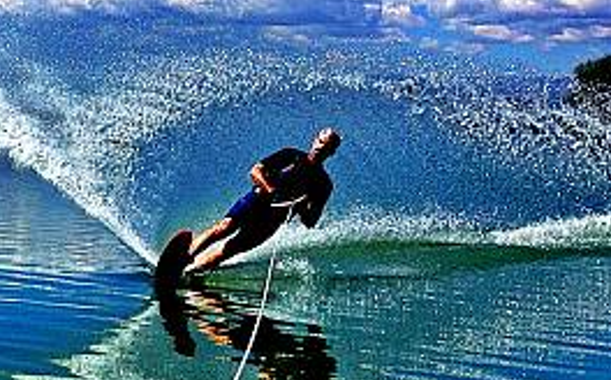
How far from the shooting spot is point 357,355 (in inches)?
394

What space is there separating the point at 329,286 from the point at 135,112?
433 cm

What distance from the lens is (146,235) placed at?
16514 millimetres

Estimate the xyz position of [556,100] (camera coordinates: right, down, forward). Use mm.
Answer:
(4208, -1494, 23345)

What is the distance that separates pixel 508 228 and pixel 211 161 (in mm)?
4708

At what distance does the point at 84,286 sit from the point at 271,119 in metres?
5.36

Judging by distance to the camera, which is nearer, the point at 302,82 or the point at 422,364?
the point at 422,364

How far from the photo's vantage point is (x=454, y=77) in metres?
22.1

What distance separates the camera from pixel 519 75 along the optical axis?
23548 mm

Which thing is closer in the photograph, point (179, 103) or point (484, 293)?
point (484, 293)

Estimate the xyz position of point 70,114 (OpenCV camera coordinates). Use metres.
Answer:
(-2.87, -0.92, 17.31)

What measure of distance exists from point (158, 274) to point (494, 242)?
18.3ft

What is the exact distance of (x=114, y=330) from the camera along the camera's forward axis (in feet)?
36.9

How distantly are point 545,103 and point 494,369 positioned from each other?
14.6 m

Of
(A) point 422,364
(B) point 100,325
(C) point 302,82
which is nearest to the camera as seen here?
(A) point 422,364

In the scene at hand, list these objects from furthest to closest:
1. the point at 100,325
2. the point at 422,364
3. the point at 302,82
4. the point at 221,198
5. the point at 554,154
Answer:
the point at 554,154 → the point at 302,82 → the point at 221,198 → the point at 100,325 → the point at 422,364

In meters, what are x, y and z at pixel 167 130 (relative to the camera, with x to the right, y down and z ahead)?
(-1.67, -0.71, 17.11)

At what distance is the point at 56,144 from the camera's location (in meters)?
17.1

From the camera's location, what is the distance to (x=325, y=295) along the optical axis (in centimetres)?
1337

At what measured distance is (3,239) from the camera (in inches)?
718

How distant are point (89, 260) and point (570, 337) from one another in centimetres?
702

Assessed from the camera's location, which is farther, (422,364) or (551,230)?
(551,230)

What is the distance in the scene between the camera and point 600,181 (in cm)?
2335
